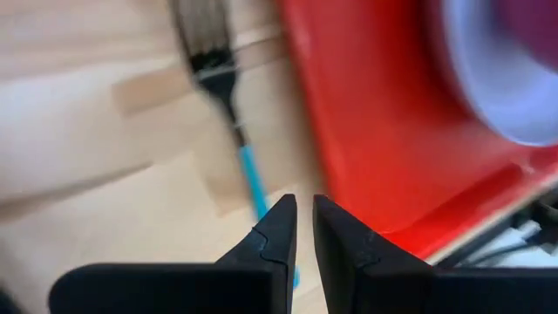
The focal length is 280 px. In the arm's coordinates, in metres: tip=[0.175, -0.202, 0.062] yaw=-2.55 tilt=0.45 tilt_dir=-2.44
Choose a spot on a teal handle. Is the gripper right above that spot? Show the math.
Teal handle: at (247, 153)
Going straight down, the gripper lands at: (246, 158)
Gap right in the image ~ 0.000 m
Gap up in the image ~ 0.004 m
Image right, in the arm's axes = (cos(yaw), sin(yaw)) = (cos(-2.55), sin(-2.55)) = (-0.830, -0.558)
Image up, in the arm's axes = (-sin(yaw), cos(yaw)) = (0.558, -0.830)
Move = gap right * image right + gap up * image up = 0.000 * (-0.830, -0.558) + 0.004 * (0.558, -0.830) = (0.002, -0.003) m
New position = tip + move = (0.175, -0.202) + (0.002, -0.003) = (0.177, -0.205) m
Length of the move = sqrt(0.002**2 + (-0.003)**2) = 0.004 m
Lined up (within 0.02 m)? 0.004 < 0.02, so yes
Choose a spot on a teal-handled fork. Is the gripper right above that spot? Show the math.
Teal-handled fork: at (198, 14)
Going straight down, the gripper lands at: (246, 158)
Gap right in the image ~ -0.022 m
Gap up in the image ~ 0.079 m
Image right, in the arm's axes = (cos(yaw), sin(yaw)) = (cos(-2.55), sin(-2.55)) = (-0.830, -0.558)
Image up, in the arm's axes = (-sin(yaw), cos(yaw)) = (0.558, -0.830)
Move = gap right * image right + gap up * image up = -0.022 * (-0.830, -0.558) + 0.079 * (0.558, -0.830) = (0.062, -0.053) m
New position = tip + move = (0.175, -0.202) + (0.062, -0.053) = (0.237, -0.255) m
Length of the move = sqrt(0.062**2 + (-0.053)**2) = 0.082 m
Lined up (within 0.02 m)? 0.082 >= 0.02, so no
